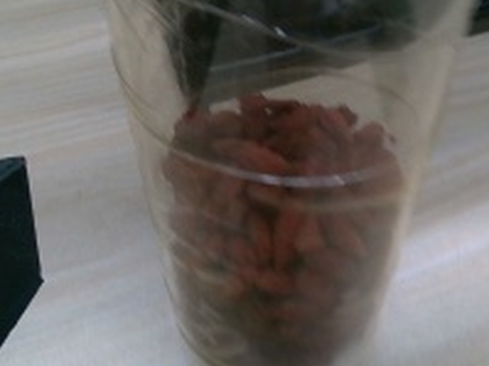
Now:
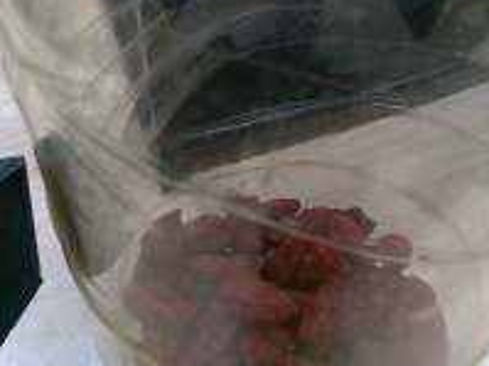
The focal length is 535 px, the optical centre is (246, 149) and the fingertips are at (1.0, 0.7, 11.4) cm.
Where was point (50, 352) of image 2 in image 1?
[101, 234]
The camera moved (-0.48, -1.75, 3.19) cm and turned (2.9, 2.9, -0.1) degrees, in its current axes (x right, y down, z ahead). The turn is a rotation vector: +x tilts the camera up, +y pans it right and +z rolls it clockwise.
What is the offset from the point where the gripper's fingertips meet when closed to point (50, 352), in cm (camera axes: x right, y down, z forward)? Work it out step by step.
In image 1: (101, 234)
Lens distortion: small
With the camera's turn undone = (101, 234) rotated by (-2.9, -2.9, 0.1) degrees = (70, 263)
Disparity in y = 263 - 352 = -89 px
Pixels from centre = 263 - 149 = 114 px
Depth = (focal length * move down - pixels from centre * move ahead) / disparity = (535 * (-1.75) - 114 * 3.19) / (-89) = (-936.25 - 363.66) / (-89) = -1299.91 / (-89) = 14.6 cm
Right of the camera = (x - centre x) * depth / focal length = (50 - 246) * 14.6 / 535 = -5.3 cm
Down from the camera = (y - centre y) * depth / focal length = (352 - 149) * 14.6 / 535 = 5.5 cm
From the fingertips = (right, down, depth) - fingertips = (-5.3, 5.5, 14.6) - (1.0, 0.7, 11.4) = (-6.3, 4.8, 3.2) cm
Between the fingers? no
